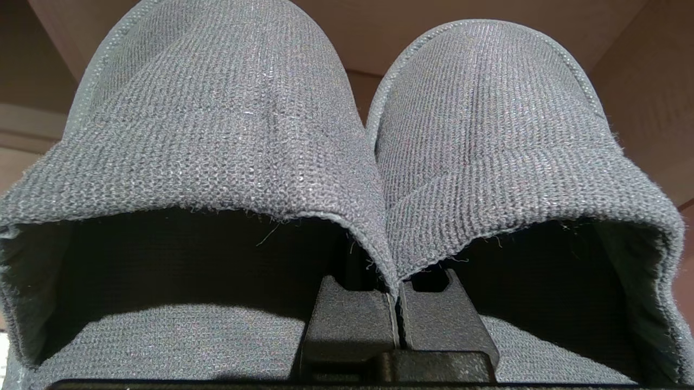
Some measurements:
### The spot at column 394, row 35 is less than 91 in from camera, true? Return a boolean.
True

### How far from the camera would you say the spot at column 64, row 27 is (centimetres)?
54.9

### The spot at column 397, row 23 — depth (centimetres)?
100.0

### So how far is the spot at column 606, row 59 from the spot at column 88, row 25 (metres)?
1.243

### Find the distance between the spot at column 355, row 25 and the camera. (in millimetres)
1023

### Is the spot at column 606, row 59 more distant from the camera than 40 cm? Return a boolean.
True

